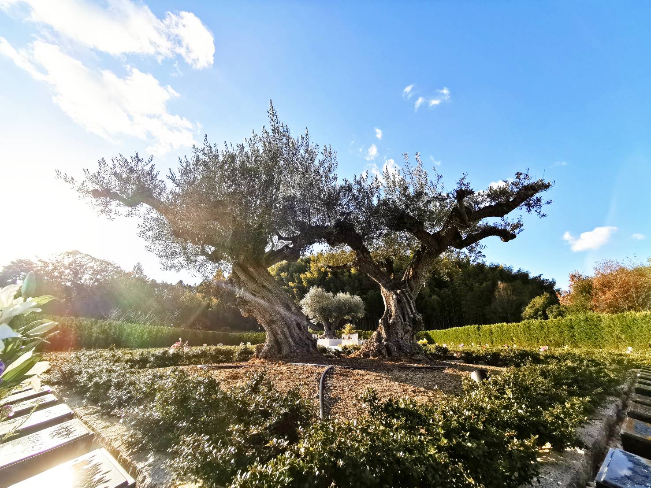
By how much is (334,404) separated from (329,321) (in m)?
25.2

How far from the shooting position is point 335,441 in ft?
6.58

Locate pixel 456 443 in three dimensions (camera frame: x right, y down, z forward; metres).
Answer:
(0.97, 1.47, 2.08)

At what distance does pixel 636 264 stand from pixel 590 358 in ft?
90.9

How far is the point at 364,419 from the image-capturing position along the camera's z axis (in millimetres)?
2562

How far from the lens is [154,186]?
909 cm

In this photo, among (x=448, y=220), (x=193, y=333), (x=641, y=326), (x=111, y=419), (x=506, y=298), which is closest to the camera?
(x=111, y=419)

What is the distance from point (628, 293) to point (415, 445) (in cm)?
3301

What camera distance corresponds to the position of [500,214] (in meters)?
9.99

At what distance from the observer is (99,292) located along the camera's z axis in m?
31.3

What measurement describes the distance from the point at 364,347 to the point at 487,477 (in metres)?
9.19

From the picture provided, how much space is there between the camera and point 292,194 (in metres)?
9.97

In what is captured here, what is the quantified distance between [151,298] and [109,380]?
36.1 m

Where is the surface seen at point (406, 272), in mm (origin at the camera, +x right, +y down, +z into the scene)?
(3385, 1205, 11742)

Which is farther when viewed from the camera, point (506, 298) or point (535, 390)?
point (506, 298)

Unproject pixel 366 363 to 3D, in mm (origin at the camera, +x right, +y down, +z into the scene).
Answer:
(1223, 3556, 8391)

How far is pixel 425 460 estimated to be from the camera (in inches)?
72.7

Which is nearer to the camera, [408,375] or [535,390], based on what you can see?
[535,390]

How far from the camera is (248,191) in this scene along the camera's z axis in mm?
8586

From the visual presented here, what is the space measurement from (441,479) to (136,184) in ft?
33.7

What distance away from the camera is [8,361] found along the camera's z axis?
1.15m

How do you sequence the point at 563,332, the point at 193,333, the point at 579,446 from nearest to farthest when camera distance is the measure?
the point at 579,446
the point at 563,332
the point at 193,333

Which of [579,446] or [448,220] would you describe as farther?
[448,220]
